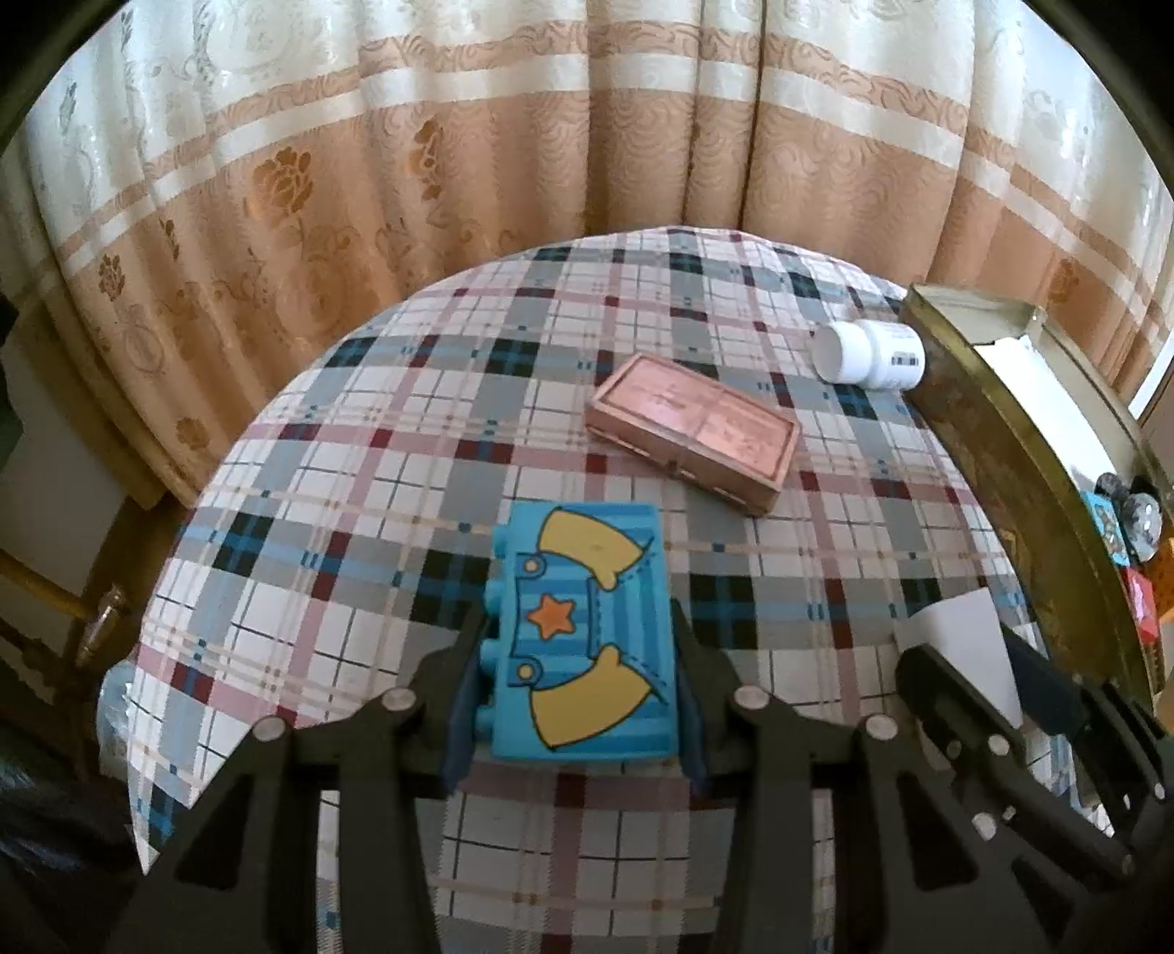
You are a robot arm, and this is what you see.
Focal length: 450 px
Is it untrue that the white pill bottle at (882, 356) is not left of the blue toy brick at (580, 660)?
no
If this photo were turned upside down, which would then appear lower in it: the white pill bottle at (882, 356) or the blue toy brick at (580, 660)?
the white pill bottle
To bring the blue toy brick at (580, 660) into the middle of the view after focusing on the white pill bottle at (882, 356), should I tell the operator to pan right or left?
left
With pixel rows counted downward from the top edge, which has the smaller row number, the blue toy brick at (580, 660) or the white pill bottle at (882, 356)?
the white pill bottle
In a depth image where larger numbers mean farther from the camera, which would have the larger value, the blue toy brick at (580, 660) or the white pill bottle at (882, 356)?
the white pill bottle
